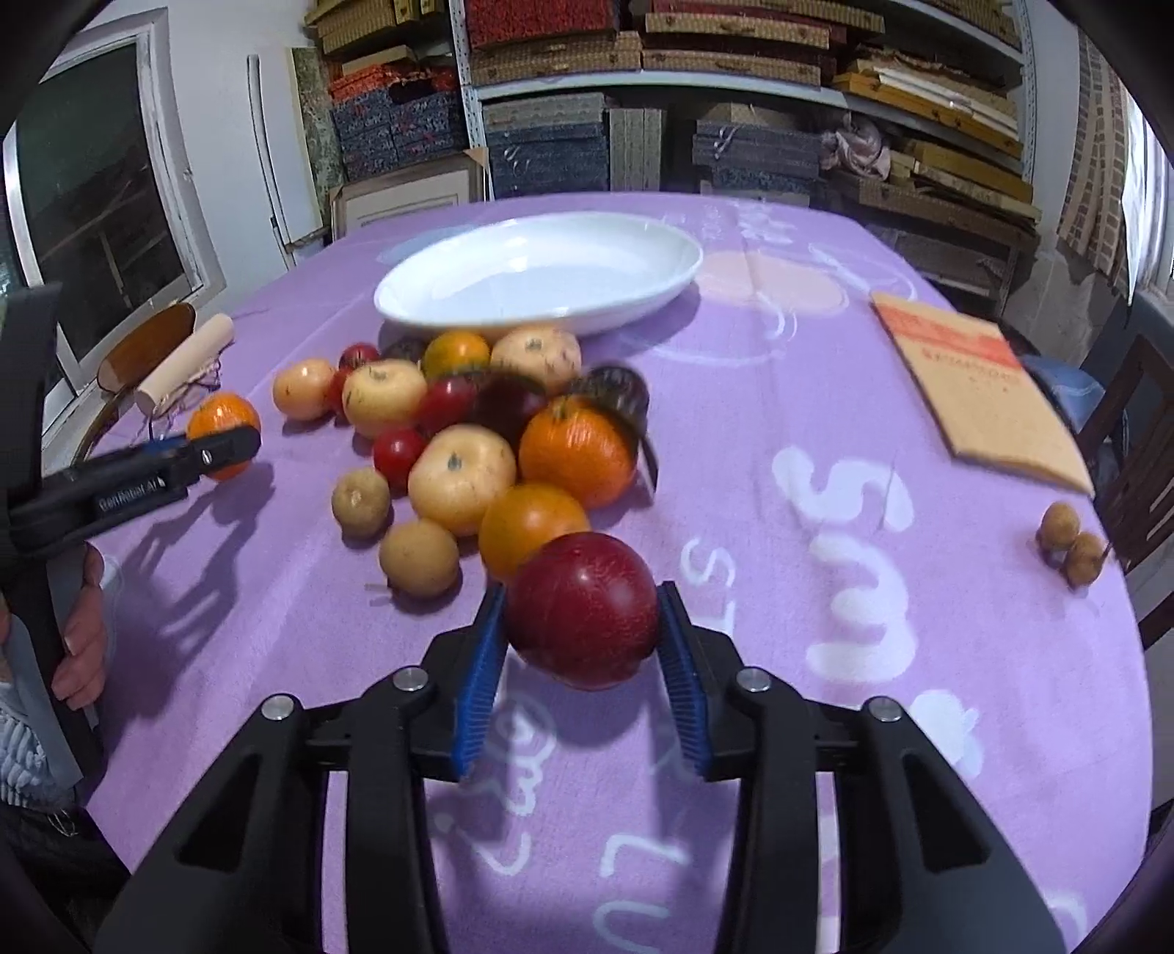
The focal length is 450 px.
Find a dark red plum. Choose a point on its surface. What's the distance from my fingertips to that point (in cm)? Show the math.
Where the fingertips would meet: pixel (583, 607), depth ≈ 12.9 cm
Dark red plum: pixel (582, 609), depth ≈ 9.7 cm
Forward = object depth − fingertip depth = 9.7 − 12.9 = -3.2 cm
Right of the fingertips ≈ 0.0 cm
Down from the fingertips ≈ -0.9 cm
Distance = √(forward² + right² + down²) = √((-3.2)² + 0.0² + (-0.9)²) = 3.3 cm
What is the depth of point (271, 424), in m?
0.258
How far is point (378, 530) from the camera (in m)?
0.186
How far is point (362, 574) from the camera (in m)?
0.170
